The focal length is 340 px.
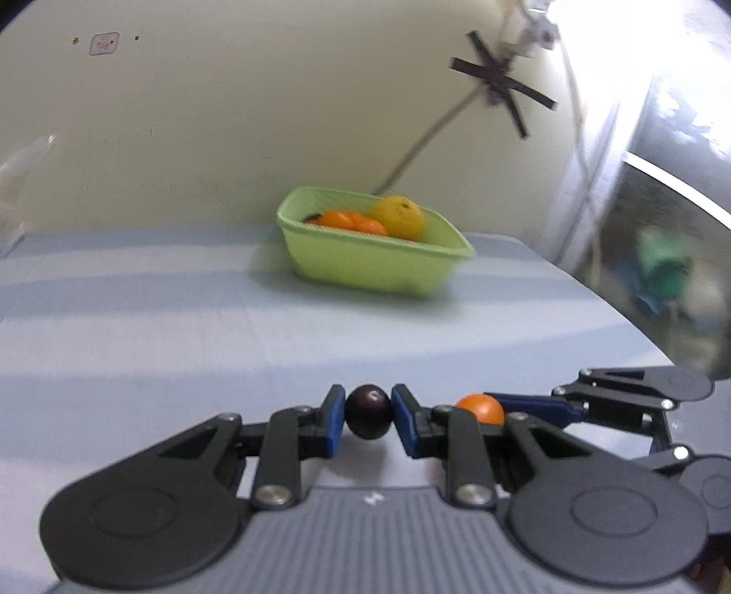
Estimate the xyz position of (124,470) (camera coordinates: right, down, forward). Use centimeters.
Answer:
(-5.5, 3.5, 5.5)

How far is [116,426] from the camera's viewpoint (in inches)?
5.15

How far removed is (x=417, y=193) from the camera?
0.46 meters

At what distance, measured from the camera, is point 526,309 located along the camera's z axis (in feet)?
1.13

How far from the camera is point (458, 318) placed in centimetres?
29.4

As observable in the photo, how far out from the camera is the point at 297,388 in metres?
0.19

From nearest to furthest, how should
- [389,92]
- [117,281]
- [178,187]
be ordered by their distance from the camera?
[117,281] < [178,187] < [389,92]

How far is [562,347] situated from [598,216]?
432mm

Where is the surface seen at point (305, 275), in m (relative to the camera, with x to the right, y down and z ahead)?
(-0.058, -0.033, 0.289)

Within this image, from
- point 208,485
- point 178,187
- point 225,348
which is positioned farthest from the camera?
point 178,187

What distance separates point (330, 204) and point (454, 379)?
267 millimetres

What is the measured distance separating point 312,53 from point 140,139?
0.21 m

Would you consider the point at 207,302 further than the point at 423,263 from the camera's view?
No

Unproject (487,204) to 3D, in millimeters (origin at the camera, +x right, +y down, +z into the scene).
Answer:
(193, -182, 528)

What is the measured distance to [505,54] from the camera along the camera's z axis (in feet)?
1.17

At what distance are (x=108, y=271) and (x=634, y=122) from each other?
828mm

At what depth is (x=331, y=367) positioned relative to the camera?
209mm

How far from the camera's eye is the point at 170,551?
3.6 centimetres

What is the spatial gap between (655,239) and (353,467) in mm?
648

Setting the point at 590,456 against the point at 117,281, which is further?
the point at 117,281

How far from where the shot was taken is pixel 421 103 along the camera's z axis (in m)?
0.38

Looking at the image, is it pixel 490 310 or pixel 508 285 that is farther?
pixel 508 285

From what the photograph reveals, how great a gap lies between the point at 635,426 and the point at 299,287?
10.20 inches
